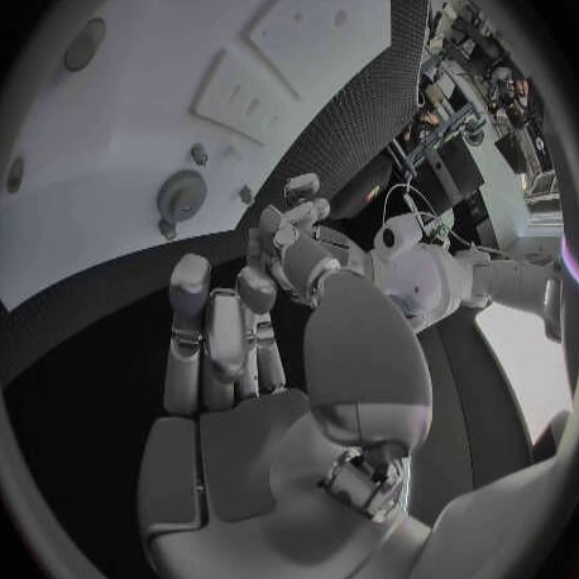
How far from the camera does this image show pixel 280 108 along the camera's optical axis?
15.7cm

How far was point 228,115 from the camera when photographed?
12.5 centimetres

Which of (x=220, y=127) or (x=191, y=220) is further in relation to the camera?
(x=191, y=220)

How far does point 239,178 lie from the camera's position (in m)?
0.227

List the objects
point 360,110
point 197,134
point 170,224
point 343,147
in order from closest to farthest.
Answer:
point 197,134
point 170,224
point 360,110
point 343,147

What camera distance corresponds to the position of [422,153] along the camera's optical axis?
79.5cm

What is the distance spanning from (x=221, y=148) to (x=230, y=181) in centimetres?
5.8

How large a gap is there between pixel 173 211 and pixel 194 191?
2.9 cm

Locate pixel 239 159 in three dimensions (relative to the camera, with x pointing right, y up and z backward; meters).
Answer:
(-0.065, 0.137, -0.195)

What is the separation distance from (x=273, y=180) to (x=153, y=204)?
21.1cm

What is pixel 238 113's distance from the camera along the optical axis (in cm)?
13.0

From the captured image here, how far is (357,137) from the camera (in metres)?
0.331

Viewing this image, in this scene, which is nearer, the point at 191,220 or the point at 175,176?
the point at 175,176

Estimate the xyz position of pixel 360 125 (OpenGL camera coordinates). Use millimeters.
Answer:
(159, 291, -295)

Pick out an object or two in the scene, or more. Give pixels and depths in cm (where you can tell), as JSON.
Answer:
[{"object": "board", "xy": [127, 104]}, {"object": "round knob", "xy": [181, 194], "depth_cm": 15.2}]

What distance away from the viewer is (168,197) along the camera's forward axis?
146 millimetres

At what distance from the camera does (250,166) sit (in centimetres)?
22.0

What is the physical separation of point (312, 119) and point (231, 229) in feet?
0.750
